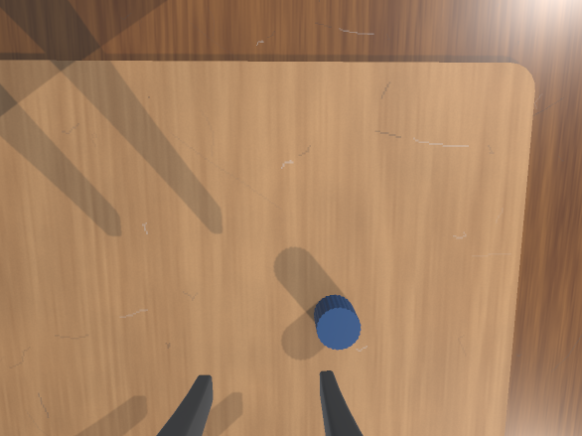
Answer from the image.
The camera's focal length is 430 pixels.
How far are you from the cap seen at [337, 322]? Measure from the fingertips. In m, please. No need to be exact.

0.04

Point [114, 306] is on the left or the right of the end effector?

left

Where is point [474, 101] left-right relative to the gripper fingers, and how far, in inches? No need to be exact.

right: 4

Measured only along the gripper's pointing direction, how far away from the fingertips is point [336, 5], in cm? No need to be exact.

5

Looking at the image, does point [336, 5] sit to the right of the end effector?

yes

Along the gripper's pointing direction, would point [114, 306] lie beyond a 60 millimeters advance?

no

